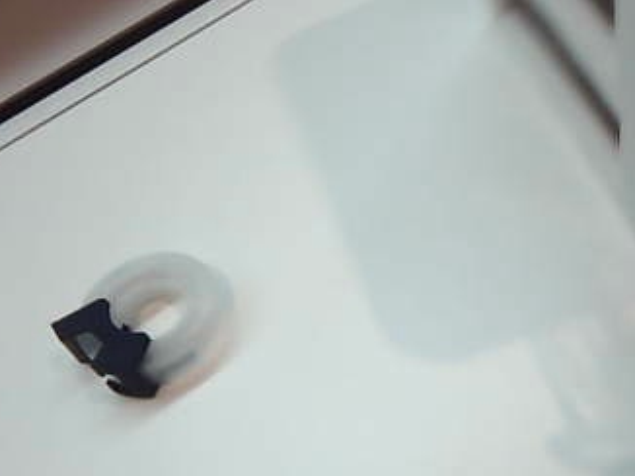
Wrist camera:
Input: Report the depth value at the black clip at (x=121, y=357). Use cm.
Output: 30.3cm
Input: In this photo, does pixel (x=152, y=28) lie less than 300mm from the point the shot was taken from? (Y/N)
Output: N
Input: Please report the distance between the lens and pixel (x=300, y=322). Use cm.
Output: 31.0cm
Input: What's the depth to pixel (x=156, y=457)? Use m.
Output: 0.294m
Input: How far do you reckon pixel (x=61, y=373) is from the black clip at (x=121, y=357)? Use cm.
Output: 3.7cm
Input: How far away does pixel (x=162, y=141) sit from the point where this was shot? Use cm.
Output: 38.9cm
